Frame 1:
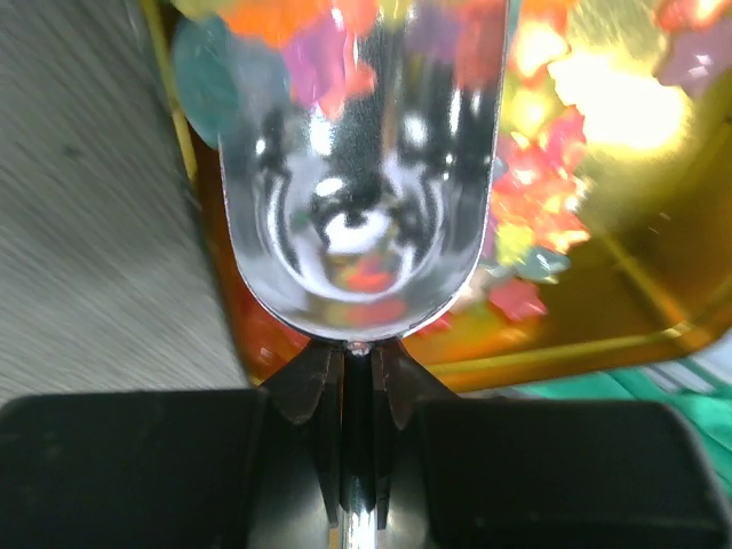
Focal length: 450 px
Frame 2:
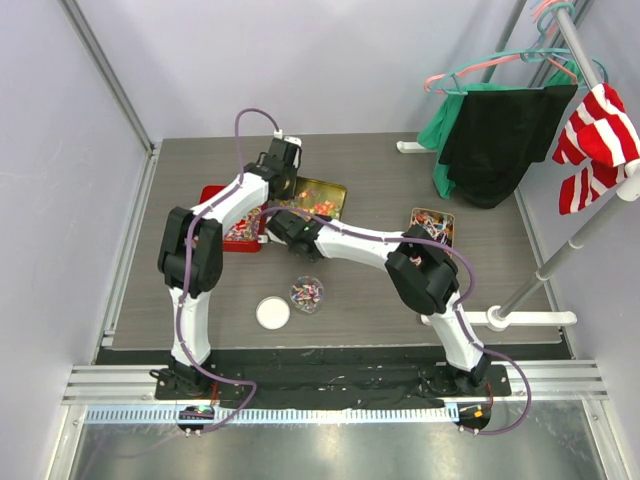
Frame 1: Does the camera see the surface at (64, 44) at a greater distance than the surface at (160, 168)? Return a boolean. False
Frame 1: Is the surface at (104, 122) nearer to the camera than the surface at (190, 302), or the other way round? surface at (104, 122)
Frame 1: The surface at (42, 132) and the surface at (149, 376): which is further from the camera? surface at (149, 376)
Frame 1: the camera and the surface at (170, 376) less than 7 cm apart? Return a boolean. False
